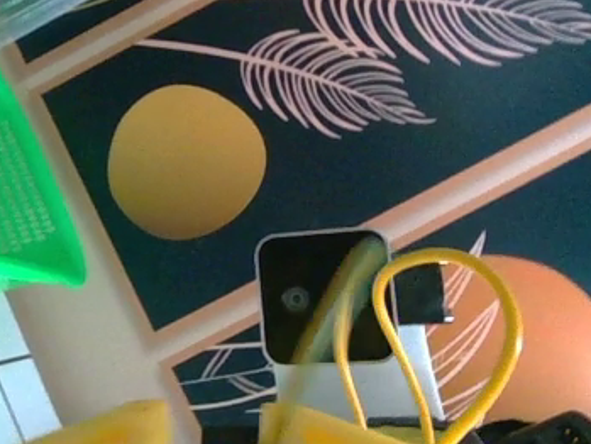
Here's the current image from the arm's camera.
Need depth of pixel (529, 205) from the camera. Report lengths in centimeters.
74.5 centimeters
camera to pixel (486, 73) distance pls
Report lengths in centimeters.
76.0 centimeters
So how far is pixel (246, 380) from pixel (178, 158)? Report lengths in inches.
10.1 inches
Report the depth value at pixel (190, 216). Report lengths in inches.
29.3 inches
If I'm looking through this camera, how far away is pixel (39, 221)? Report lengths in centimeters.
62.9 centimeters
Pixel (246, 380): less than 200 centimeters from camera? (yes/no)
yes
